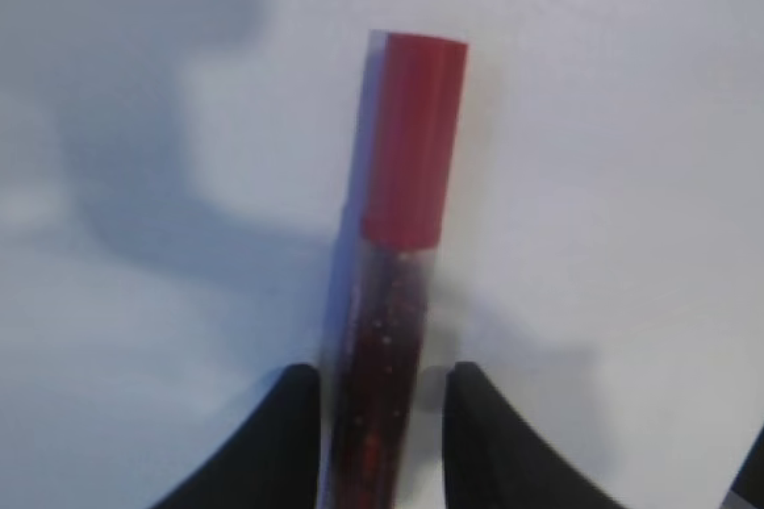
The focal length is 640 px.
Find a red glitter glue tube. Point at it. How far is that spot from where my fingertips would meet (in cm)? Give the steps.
Where the fingertips would meet: pixel (383, 408), depth ≈ 12.0 cm
Red glitter glue tube: pixel (421, 66), depth ≈ 9.5 cm
Ahead = object depth - fingertip depth = 9.5 - 12.0 = -2.5 cm
Right of the fingertips ≈ 0.5 cm
Down from the fingertips ≈ -5.7 cm
Distance = √(ahead² + right² + down²) = √((-2.5)² + 0.5² + (-5.7)²) = 6.2 cm
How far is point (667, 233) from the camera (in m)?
0.117
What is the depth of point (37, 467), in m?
0.125
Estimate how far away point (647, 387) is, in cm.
12.9
